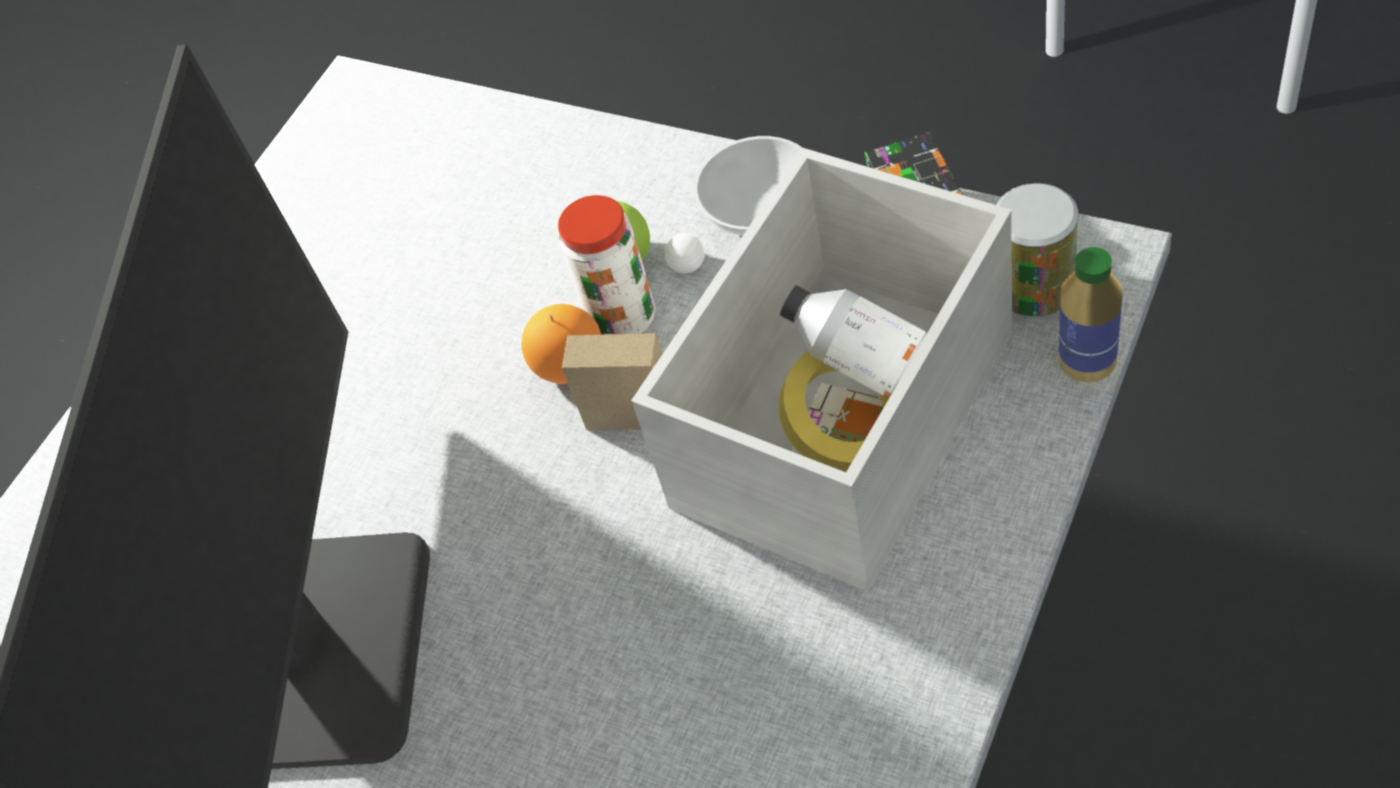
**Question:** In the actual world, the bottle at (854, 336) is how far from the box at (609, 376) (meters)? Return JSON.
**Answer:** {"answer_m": 0.2}

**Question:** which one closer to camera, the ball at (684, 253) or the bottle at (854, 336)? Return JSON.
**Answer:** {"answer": "bottle"}

